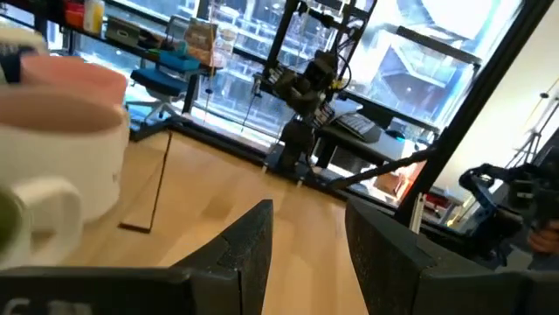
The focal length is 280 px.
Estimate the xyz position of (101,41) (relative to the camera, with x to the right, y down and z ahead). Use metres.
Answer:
(-1.275, -0.839, 1.978)

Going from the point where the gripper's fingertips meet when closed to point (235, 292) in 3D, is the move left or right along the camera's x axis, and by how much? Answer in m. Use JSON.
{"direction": "left", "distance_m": 0.019}

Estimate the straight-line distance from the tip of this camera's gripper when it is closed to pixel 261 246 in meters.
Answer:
0.035

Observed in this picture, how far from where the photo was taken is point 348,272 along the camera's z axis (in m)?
0.555

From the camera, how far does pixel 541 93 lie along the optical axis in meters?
2.715

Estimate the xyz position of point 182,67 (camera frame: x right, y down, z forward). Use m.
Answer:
(-0.698, -0.645, 1.965)

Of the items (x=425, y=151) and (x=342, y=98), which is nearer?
(x=425, y=151)

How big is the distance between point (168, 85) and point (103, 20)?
0.731m

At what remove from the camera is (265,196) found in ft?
2.295

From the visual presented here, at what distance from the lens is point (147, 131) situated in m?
0.748

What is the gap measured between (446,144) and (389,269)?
76.7 centimetres

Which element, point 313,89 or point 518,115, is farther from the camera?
point 518,115

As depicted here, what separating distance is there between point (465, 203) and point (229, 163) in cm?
148.7

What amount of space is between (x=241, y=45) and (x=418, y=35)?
6.918 feet

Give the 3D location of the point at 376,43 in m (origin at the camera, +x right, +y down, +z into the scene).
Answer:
(1.127, -1.404, 3.378)

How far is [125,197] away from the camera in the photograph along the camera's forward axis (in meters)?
0.514

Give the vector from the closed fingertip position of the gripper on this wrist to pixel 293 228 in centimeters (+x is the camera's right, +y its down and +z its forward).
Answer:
(1.4, 13.0, 50.8)

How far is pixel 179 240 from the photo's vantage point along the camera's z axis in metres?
0.473

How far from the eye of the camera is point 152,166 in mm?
632

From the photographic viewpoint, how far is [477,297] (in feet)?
0.142

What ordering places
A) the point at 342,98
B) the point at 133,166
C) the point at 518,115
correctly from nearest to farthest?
the point at 133,166, the point at 342,98, the point at 518,115

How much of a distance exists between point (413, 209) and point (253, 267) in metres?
0.801

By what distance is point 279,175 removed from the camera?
83.0 cm

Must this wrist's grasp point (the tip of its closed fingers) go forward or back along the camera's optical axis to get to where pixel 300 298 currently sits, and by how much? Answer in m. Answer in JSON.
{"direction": "forward", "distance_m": 0.345}

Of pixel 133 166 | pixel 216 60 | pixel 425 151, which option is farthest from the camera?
pixel 216 60

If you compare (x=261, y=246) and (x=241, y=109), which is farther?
(x=241, y=109)
